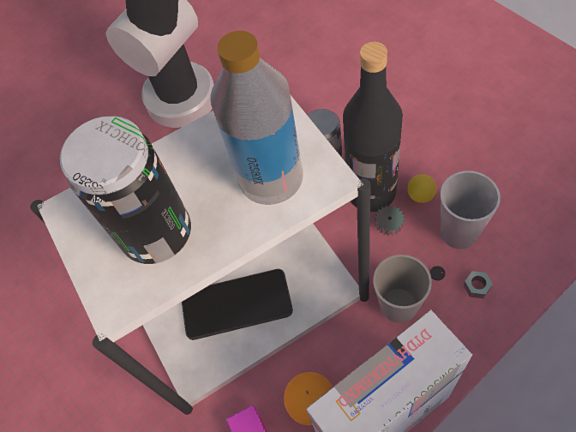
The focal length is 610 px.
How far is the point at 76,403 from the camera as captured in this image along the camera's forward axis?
835 millimetres

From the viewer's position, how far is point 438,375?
60.2 cm

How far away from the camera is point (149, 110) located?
3.360ft

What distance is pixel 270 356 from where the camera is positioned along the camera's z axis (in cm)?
83.3

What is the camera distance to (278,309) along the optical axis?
0.840 metres

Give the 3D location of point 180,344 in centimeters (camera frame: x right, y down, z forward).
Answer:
(-14.7, 17.5, 84.1)

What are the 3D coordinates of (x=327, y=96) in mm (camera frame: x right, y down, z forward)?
(66, -203, 1037)

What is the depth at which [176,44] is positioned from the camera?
91.0 centimetres

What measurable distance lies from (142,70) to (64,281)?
0.339 m

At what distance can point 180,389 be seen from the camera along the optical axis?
0.812m

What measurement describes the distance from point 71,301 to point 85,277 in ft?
1.180

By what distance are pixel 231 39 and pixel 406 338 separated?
0.346 m

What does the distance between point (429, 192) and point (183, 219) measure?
448mm

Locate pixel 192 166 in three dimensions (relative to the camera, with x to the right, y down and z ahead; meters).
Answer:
(-0.097, -0.050, 0.625)

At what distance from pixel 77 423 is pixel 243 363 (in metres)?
0.234

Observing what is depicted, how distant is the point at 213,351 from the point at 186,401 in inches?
2.98

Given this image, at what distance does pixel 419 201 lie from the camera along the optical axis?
0.900 m

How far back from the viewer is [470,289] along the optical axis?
0.831 meters
